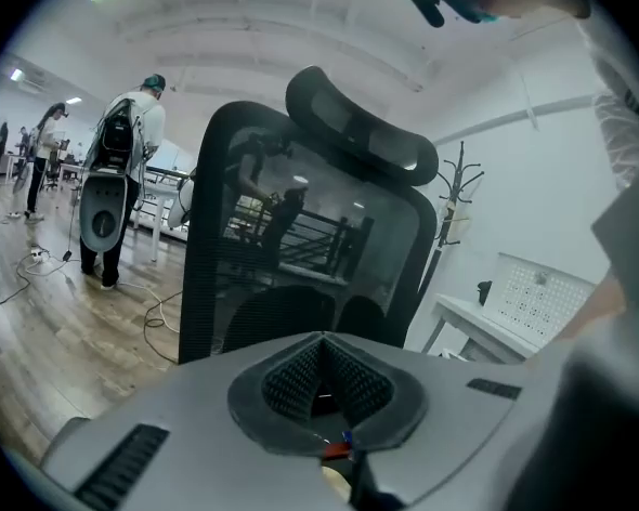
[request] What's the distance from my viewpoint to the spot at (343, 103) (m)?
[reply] 0.26 m
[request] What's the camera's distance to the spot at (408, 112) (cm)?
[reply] 182 cm
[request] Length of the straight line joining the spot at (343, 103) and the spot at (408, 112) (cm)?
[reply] 278 cm
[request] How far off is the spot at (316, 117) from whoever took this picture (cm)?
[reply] 24 cm
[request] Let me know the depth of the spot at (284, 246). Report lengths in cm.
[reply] 24 cm
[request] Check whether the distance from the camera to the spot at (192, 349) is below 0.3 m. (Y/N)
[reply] Y
